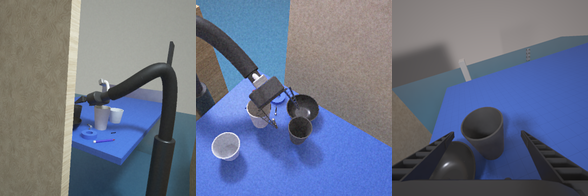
- the cup located at 482,129 forward distance from tips along the gripper's axis: 9.9 cm
- the cup located at 482,129 left/right of gripper: left
